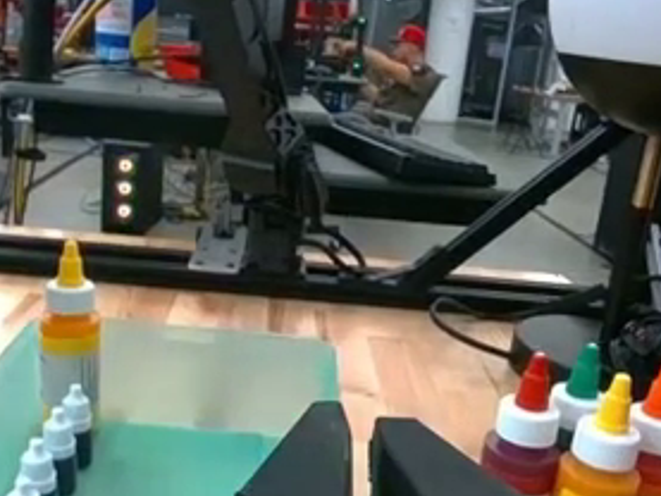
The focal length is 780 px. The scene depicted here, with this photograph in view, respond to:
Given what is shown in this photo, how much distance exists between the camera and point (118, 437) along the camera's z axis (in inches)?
21.97

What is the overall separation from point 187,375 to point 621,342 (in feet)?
1.404

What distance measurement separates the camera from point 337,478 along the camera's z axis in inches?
3.15

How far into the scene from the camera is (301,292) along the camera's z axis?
957 mm

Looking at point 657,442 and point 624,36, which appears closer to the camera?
point 657,442

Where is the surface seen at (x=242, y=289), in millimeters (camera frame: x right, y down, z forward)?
(-110, 53, 951)

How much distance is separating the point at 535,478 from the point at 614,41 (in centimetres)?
44.7

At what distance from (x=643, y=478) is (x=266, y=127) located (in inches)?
17.93

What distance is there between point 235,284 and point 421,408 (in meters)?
0.338

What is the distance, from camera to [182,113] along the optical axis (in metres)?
1.275

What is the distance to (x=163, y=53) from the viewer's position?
7.711 ft

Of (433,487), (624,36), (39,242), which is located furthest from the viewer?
(39,242)

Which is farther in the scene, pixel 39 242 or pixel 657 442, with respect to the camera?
pixel 39 242

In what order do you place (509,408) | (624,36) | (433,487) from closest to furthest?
(433,487), (509,408), (624,36)

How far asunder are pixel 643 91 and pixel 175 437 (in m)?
0.492

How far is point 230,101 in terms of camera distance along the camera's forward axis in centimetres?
70.4

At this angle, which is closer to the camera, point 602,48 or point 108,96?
point 602,48

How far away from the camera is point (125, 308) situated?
86.3 centimetres

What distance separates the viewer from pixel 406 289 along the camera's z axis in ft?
3.247

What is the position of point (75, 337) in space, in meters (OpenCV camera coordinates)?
(-0.162, 0.057, 0.482)

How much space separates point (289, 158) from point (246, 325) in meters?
0.204

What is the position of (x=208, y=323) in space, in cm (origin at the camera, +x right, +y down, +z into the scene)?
(-13.4, 8.3, 83.9)

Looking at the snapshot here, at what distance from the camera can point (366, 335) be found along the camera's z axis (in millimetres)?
851
